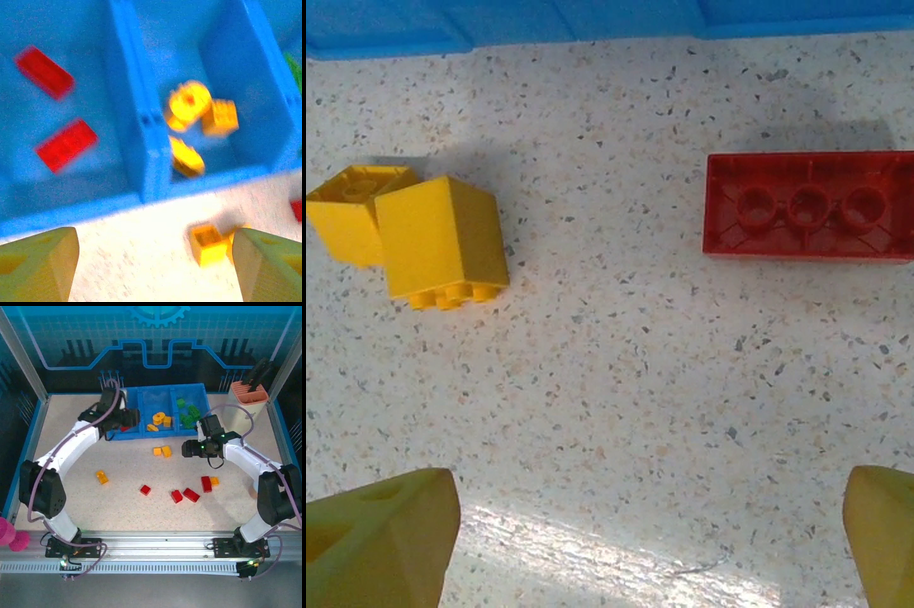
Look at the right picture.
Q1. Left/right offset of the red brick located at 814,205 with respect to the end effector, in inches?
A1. Around 2.1 in right.

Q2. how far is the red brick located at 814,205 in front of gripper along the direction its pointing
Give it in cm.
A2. 8.7 cm forward.

